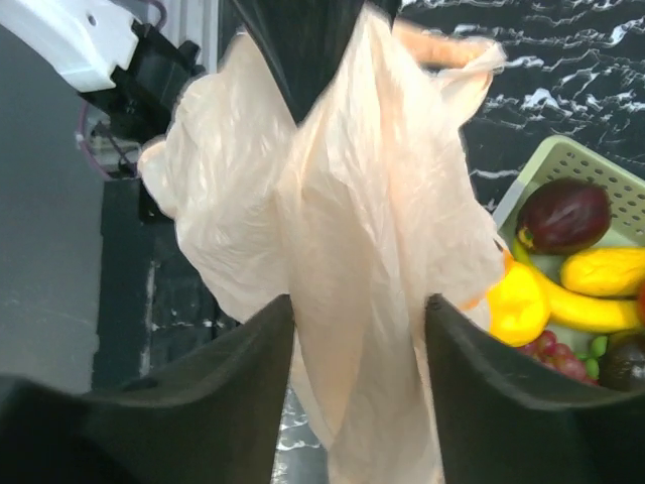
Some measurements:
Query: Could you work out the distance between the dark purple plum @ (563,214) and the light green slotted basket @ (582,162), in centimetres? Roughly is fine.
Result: 6
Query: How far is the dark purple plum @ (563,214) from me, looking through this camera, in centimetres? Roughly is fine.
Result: 38
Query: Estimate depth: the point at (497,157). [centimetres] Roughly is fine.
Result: 48
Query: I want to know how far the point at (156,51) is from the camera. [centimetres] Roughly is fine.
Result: 39
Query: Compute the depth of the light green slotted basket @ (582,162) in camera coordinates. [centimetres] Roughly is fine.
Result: 39
